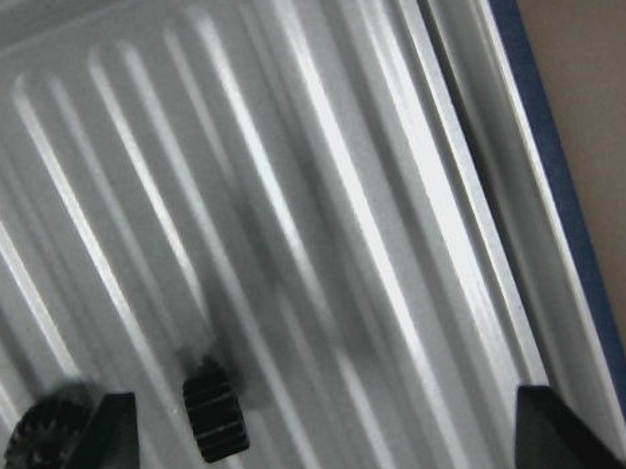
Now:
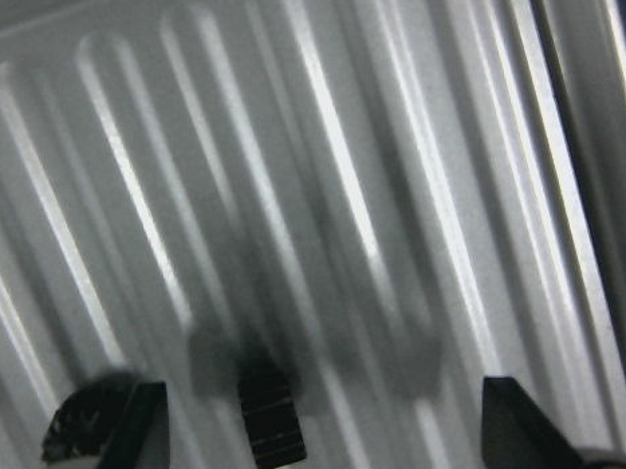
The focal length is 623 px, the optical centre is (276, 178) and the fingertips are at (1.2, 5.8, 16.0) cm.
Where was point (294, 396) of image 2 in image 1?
[236, 391]
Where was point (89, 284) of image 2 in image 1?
[39, 303]
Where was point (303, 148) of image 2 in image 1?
[229, 164]
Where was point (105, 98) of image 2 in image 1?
[42, 130]
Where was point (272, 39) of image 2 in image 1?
[193, 67]
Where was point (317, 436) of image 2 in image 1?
[262, 427]
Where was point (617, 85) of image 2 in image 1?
[502, 90]
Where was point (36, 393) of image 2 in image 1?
out of view
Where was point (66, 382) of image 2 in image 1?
[25, 396]
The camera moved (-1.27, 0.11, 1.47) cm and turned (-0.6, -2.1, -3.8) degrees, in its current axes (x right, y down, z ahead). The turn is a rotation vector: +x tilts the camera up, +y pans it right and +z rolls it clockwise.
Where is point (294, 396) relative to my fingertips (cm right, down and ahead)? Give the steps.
Same point in image 1: (236, 391)
Lens distortion: small
Corrected for the turn = (236, 391) rotated by (0.6, 2.1, 3.8) degrees = (245, 381)
Parallax in x = 245 - 294 = -49 px
Pixels from centre = 245 - 276 = -31 px
Depth = (focal length * move right - pixels from centre * move ahead) / parallax = (623 * (-1.27) - (-31) * 1.47) / (-49) = (-791.21 - (-45.57)) / (-49) = -745.64 / (-49) = 15.2 cm
Right of the camera = (x - centre x) * depth / focal length = (294 - 276) * 15.2 / 623 = 0.4 cm
Down from the camera = (y - centre y) * depth / focal length = (396 - 178) * 15.2 / 623 = 5.3 cm
Offset = (right, down, depth) - fingertips = (0.4, 5.3, 15.2) - (1.2, 5.8, 16.0) = (-0.8, -0.5, -0.8) cm
Between the fingers? yes
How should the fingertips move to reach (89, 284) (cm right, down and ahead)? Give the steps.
Same point in image 1: (39, 303)
Lens distortion: small
Corrected for the turn = (39, 303) rotated by (0.6, 2.1, 3.8) degrees = (58, 280)
Parallax in x = 58 - 89 = -31 px
Pixels from centre = 58 - 276 = -218 px
Depth = (focal length * move right - pixels from centre * move ahead) / parallax = (623 * (-1.27) - (-218) * 1.47) / (-31) = (-791.21 - (-320.46)) / (-31) = -470.75 / (-31) = 15.2 cm
Right of the camera = (x - centre x) * depth / focal length = (89 - 276) * 15.2 / 623 = -4.6 cm
Down from the camera = (y - centre y) * depth / focal length = (284 - 178) * 15.2 / 623 = 2.6 cm
Offset = (right, down, depth) - fingertips = (-4.6, 2.6, 15.2) - (1.2, 5.8, 16.0) = (-5.8, -3.2, -0.8) cm
Between the fingers? no
